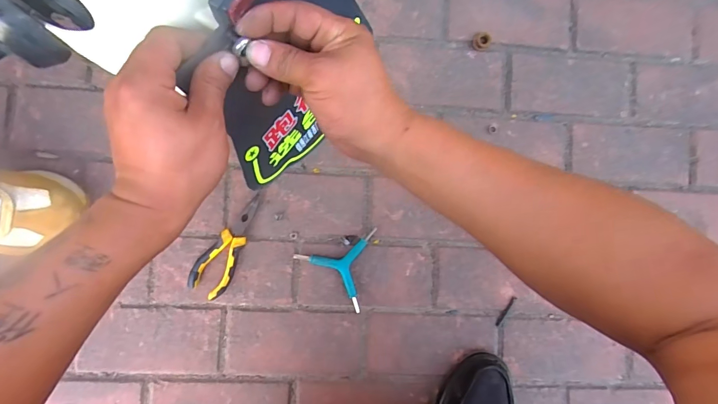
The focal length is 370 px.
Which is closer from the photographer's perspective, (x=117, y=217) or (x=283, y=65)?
(x=117, y=217)

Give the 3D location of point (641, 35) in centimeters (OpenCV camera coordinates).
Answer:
(42.1, -24.8, 55.7)

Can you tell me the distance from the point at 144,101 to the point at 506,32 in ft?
1.67

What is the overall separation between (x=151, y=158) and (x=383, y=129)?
0.15 metres

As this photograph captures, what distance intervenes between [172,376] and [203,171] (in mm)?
398

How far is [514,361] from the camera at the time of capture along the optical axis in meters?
0.54

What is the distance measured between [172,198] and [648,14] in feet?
2.28

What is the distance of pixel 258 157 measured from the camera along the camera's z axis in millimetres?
383

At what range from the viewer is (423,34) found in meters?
0.55

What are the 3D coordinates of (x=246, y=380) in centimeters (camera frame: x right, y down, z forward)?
(-15.5, 24.7, 51.8)

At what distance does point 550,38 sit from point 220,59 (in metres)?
0.50

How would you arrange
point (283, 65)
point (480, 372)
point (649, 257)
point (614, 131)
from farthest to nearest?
point (614, 131) > point (480, 372) > point (283, 65) > point (649, 257)

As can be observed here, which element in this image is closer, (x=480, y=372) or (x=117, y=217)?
(x=117, y=217)

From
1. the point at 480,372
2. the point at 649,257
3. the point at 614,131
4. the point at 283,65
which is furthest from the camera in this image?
the point at 614,131

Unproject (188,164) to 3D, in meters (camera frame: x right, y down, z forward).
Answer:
(-0.108, -0.024, 0.238)

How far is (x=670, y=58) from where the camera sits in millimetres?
556

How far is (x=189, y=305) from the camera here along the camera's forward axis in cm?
51.4

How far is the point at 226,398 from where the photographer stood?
513mm

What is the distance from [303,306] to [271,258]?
0.08 metres

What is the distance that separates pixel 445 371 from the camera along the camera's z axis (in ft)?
1.75

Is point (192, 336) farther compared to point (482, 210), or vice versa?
point (192, 336)

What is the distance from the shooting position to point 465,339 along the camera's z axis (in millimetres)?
543

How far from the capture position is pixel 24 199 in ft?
1.47
